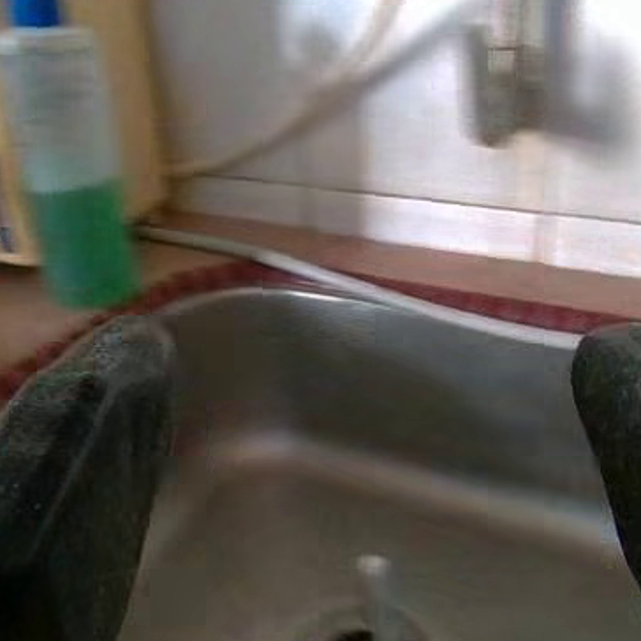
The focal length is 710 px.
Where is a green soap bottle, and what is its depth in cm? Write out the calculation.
Location: (50, 73)
Edges: (18, 145), (111, 124)
Size in pixels = √((111 - 18)² + (145 - 124)²) = 95 px
True size ≈ 5.5 cm
Depth = focal length × true size / size in pixels = 710 × 5.5 / 95 = 41.1 cm
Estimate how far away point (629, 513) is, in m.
0.084
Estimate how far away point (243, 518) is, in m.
0.504
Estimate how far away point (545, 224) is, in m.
0.478
